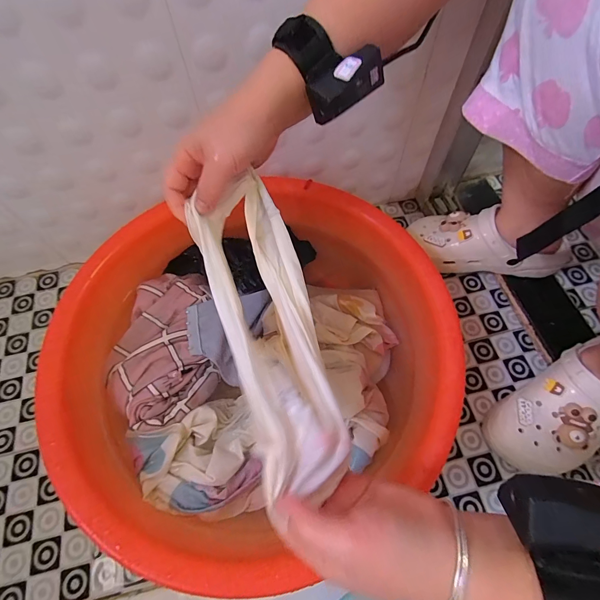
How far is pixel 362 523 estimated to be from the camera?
0.189 metres

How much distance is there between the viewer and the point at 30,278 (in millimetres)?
569

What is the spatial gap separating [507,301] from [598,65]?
0.355 m

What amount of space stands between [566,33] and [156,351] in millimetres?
481

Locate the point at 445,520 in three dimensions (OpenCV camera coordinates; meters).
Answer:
(0.085, 0.130, 0.199)

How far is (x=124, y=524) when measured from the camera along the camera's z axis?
12.18 inches

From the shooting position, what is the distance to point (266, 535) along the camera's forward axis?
1.078 ft

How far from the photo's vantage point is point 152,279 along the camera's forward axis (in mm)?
475

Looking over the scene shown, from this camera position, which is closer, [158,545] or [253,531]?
[158,545]

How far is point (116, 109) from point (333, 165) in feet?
0.987

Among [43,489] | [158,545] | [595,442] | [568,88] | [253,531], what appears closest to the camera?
[568,88]

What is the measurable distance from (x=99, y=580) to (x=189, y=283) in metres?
0.367

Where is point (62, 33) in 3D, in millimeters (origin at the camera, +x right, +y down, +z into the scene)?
(-220, -248, 314)

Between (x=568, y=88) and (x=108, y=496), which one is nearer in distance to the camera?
(x=568, y=88)

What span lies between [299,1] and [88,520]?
1.732 ft

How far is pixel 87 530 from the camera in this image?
29.6cm

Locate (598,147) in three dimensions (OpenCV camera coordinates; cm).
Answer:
(25.7, -13.1, 29.1)

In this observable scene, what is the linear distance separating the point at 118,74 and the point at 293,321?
32.0cm

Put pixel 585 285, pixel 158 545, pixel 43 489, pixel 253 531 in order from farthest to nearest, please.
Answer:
pixel 585 285
pixel 43 489
pixel 253 531
pixel 158 545

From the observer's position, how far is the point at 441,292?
38.2 cm

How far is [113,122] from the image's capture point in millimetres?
395

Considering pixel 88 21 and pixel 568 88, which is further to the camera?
pixel 88 21

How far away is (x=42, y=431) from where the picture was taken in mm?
337
